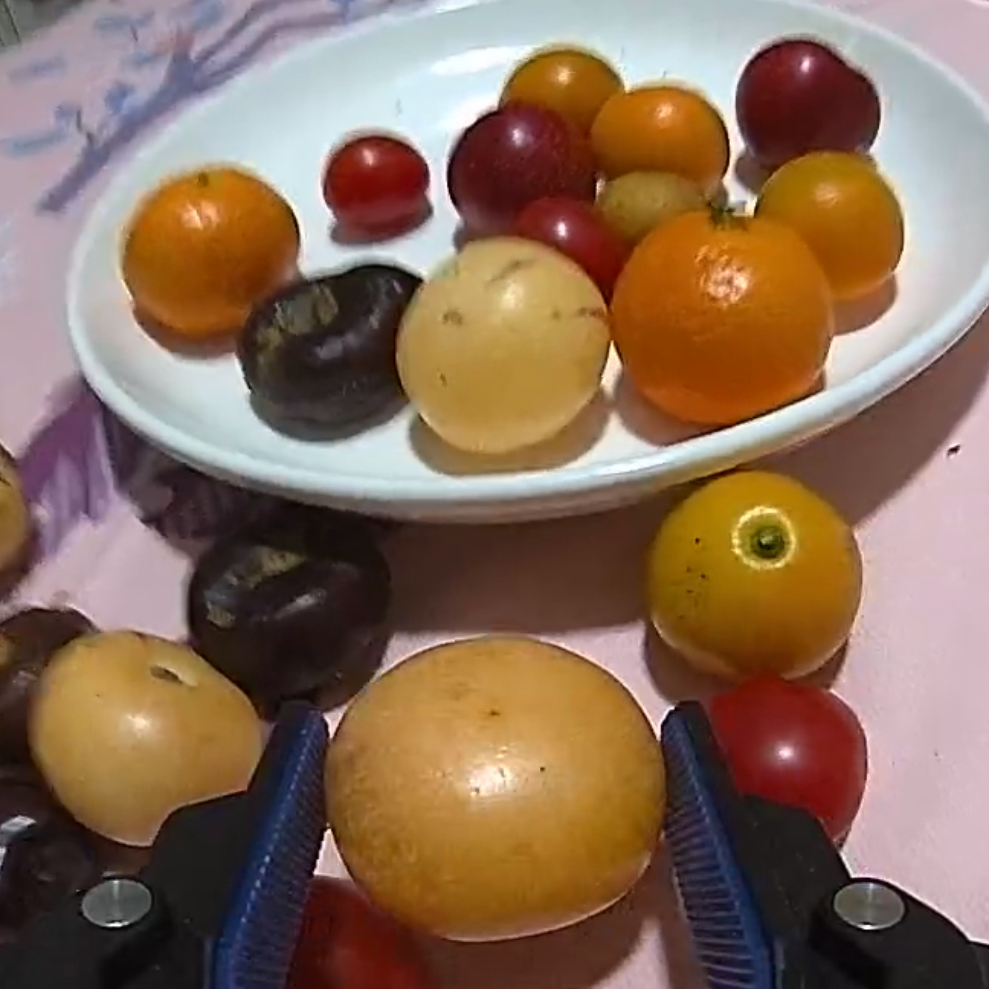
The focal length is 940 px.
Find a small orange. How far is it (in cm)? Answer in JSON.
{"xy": [206, 244], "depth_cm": 21.9}
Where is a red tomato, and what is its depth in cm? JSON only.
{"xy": [792, 747], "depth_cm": 12.6}
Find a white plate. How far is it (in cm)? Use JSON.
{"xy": [418, 72], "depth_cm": 32.3}
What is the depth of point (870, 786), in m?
0.141
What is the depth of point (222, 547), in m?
0.182
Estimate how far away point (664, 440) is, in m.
0.190
